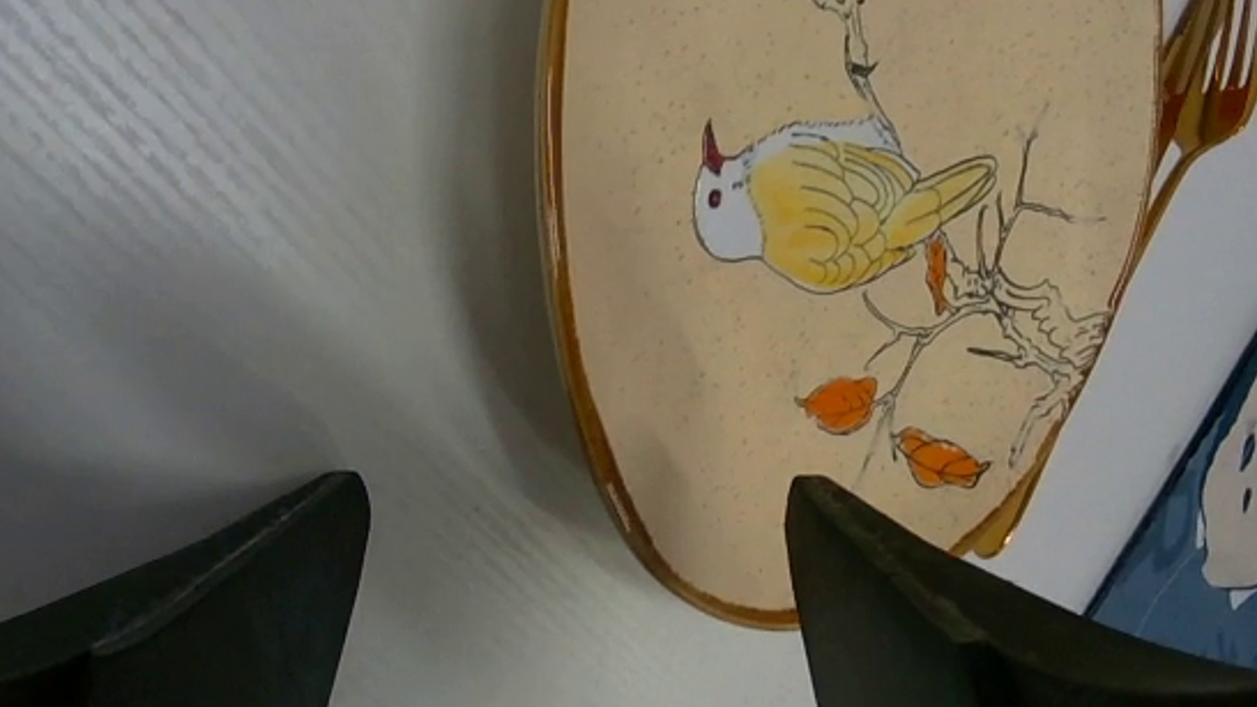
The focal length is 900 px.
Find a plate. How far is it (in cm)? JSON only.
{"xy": [850, 100], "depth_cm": 19.4}
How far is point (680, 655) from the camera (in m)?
0.206
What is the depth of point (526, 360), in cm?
16.4
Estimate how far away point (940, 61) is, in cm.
21.0
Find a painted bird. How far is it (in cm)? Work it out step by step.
Location: (825, 201)
Endpoints: (841, 122), (849, 290)
Apparent span = √((849 - 841)² + (290 - 122)²) = 168 px
Actual span ≈ 3.7 cm
Distance = focal length × actual span / apparent span = 900 × 3.7 / 168 = 19.8 cm
